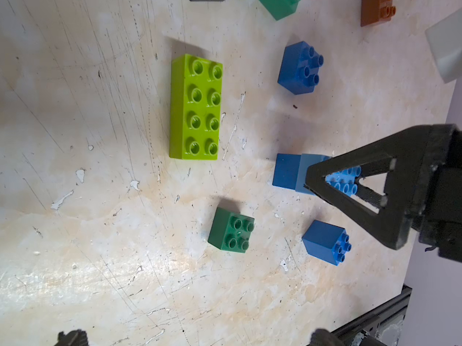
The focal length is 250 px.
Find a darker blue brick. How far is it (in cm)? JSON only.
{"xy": [285, 173], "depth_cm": 24.4}
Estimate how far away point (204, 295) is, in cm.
23.5
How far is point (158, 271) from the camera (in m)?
0.20
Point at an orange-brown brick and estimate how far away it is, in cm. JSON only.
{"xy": [377, 9], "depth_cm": 27.7}
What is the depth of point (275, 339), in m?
0.32
